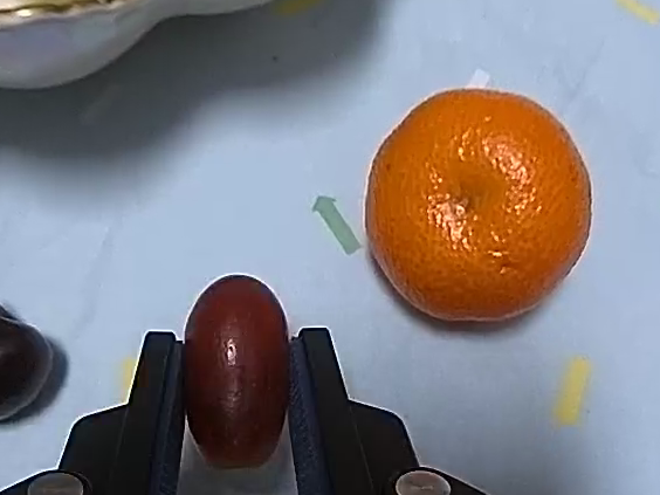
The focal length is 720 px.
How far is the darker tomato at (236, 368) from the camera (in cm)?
12.2
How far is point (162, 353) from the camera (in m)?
0.111
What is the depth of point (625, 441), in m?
0.133
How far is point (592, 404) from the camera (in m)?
0.138
